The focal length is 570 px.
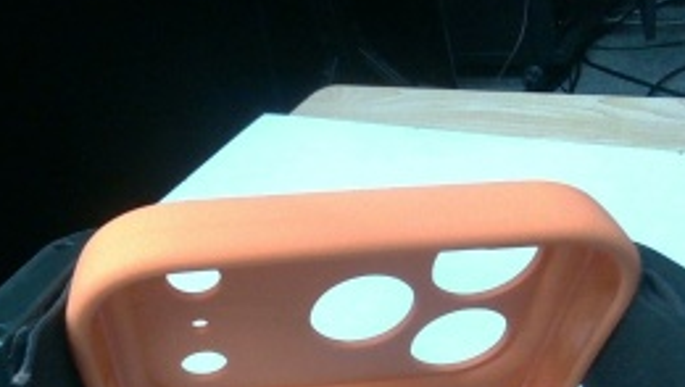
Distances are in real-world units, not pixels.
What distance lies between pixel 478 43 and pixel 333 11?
41.6 cm

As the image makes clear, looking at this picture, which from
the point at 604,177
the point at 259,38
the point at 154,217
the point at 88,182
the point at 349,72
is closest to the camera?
the point at 154,217

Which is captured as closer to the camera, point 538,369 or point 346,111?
point 538,369

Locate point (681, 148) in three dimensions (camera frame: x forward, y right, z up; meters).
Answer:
(0.424, 0.232, 0.030)

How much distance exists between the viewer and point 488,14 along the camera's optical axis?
1.568 meters

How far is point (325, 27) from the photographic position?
5.070ft

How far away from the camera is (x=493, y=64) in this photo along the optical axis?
166.2 cm

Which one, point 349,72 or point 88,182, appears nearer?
point 88,182

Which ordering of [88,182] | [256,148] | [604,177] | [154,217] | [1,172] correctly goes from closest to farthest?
[154,217] < [604,177] < [256,148] < [1,172] < [88,182]

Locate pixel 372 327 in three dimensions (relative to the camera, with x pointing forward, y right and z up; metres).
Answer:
(0.343, 0.017, -0.081)

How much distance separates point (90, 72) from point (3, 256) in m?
0.378

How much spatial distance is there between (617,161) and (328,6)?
1.205 metres

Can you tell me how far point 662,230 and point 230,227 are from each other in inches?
13.24

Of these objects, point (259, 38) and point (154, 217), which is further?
point (259, 38)

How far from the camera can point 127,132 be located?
1138 millimetres

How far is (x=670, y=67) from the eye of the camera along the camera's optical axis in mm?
1619

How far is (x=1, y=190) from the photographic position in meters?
0.917

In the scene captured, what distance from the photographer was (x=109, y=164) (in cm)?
110.5

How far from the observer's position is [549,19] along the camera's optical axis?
155.4 centimetres

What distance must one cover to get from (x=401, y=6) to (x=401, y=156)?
1118 millimetres

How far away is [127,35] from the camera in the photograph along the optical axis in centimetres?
112.1

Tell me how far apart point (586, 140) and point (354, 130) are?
0.639 feet

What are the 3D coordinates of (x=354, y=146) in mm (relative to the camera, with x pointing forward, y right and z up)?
(522, 9, 42)
